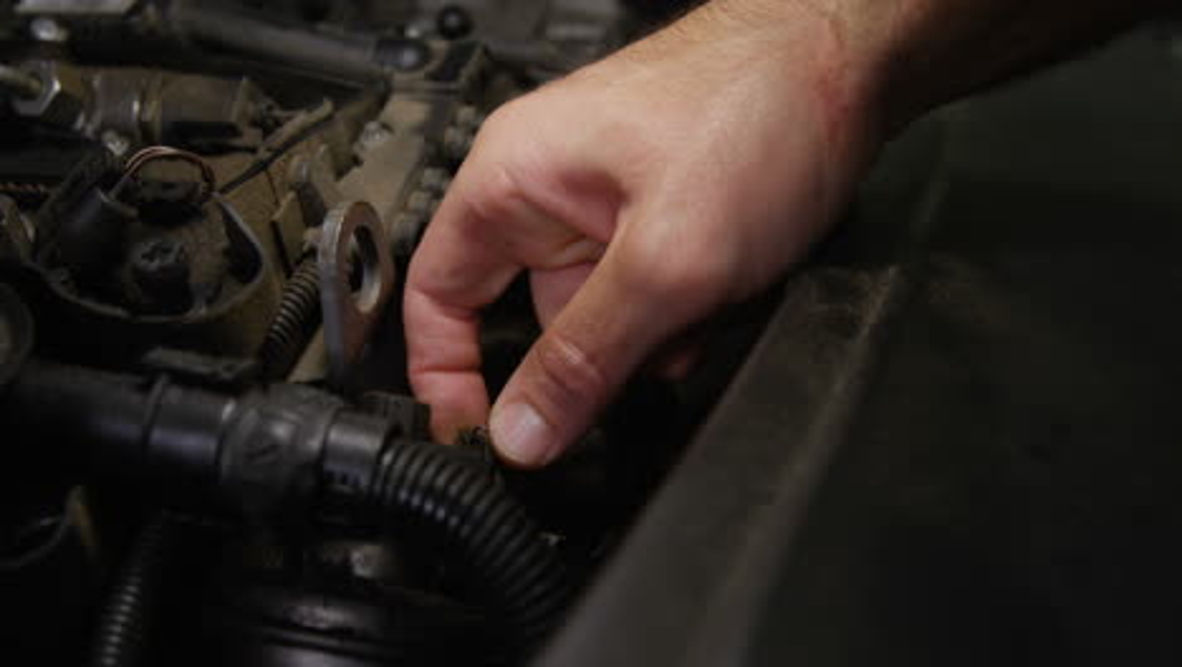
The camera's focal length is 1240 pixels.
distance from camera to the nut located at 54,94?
Around 17.2 in.
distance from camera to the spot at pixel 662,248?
Around 13.8 in.
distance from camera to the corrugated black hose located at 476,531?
Around 12.5 in.
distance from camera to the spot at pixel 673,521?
Around 11.4 in.
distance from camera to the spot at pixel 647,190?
Around 14.3 in.
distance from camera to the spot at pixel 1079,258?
Around 14.6 in.
